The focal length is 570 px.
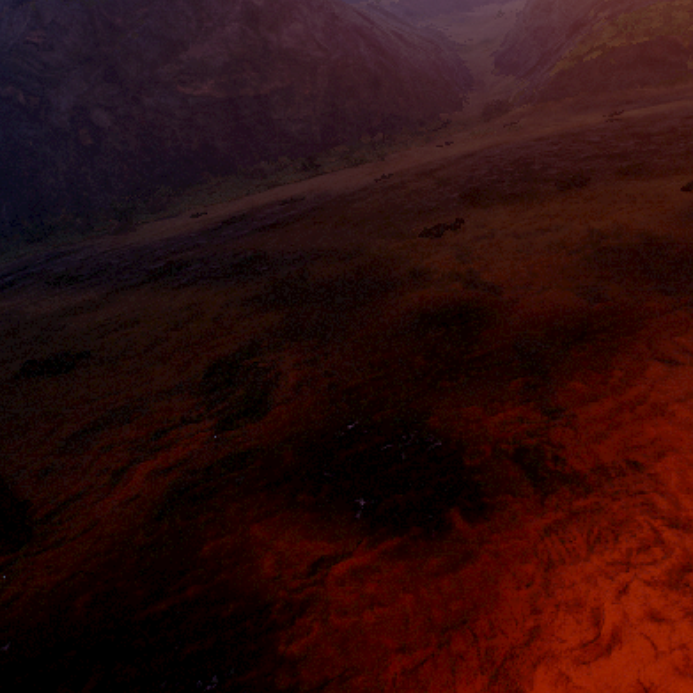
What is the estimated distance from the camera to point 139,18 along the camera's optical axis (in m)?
28.1

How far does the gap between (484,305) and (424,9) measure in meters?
53.5

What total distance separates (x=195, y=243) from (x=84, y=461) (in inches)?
359

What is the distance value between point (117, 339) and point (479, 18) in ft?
163

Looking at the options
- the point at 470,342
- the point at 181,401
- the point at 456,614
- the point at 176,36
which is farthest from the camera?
the point at 176,36

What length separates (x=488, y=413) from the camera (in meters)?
3.61

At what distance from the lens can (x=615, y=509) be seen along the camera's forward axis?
2.52 meters

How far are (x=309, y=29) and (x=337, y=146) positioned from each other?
6.82 m

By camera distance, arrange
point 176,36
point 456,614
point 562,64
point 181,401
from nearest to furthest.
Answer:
point 456,614 < point 181,401 < point 562,64 < point 176,36

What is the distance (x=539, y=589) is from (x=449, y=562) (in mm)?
446

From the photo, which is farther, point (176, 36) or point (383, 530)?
point (176, 36)

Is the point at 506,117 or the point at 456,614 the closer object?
the point at 456,614

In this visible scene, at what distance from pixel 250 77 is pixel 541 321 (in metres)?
25.3

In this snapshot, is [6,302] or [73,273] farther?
[73,273]

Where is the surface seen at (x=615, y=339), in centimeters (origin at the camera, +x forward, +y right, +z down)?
(402, 202, -5)

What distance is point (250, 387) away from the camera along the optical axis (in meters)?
5.04

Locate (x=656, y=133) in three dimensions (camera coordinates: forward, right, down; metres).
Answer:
(11.95, 6.86, -4.67)

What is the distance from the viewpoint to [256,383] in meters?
5.07

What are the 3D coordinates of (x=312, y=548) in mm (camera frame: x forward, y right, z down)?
(2915, -157, 1046)

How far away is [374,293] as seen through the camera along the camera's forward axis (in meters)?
6.61

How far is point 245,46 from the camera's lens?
2685 centimetres

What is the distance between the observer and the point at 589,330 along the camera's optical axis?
4.28 m

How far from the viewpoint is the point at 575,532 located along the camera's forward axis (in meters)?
2.47
